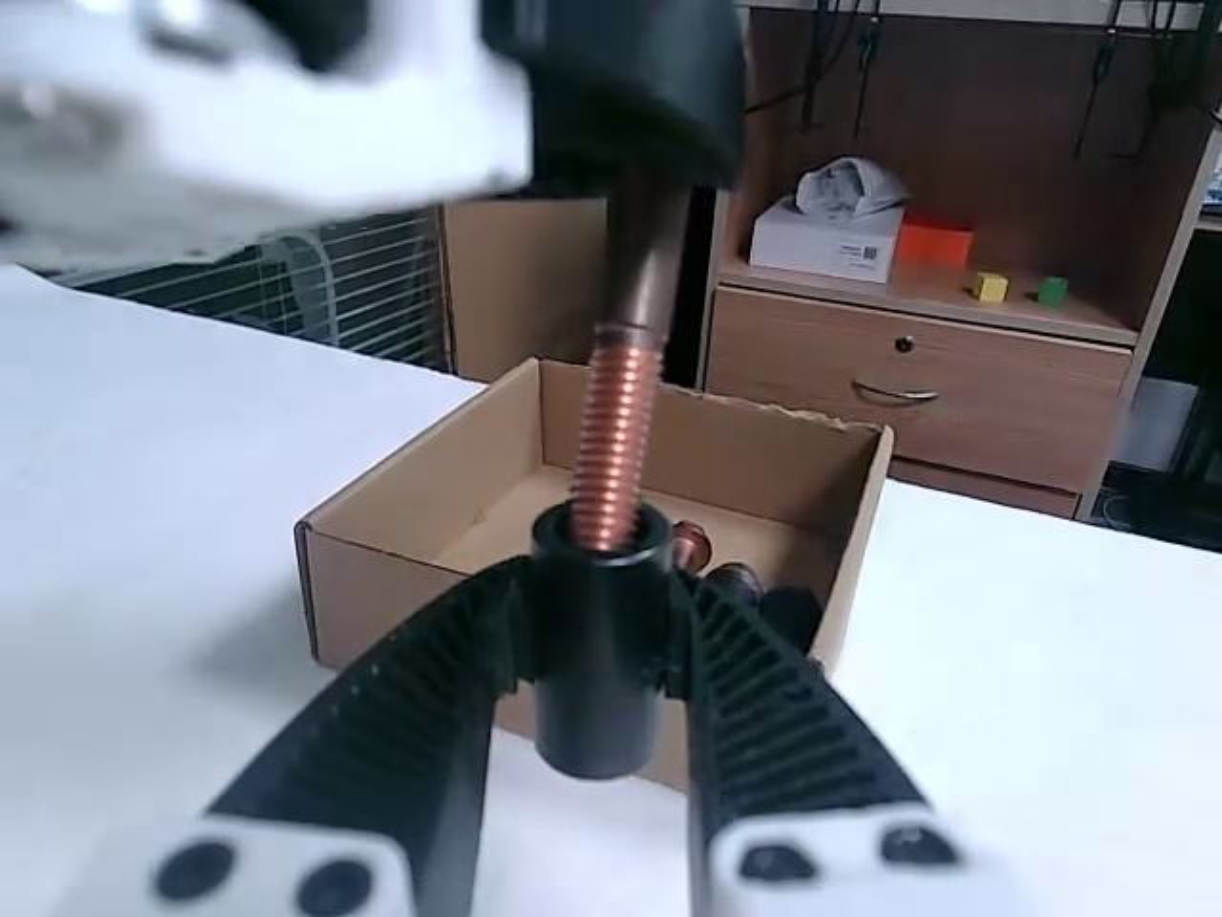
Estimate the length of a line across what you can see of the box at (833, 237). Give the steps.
True span ≈ 17.7 cm
Edge pixels: (755, 228), (894, 245)
Apparent span = √((894 − 755)² + (245 − 228)²) = 140 px
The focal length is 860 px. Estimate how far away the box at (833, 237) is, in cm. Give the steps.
Depth = focal length × true span / apparent span = 860 × 17.7 / 140 = 108.7 cm
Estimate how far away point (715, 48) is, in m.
0.115
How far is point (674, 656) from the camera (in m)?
0.121
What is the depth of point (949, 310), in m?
1.033
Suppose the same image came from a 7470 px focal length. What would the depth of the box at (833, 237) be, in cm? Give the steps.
Depth = focal length × true span / apparent span = 7470 × 17.7 / 140 = 944.4 cm
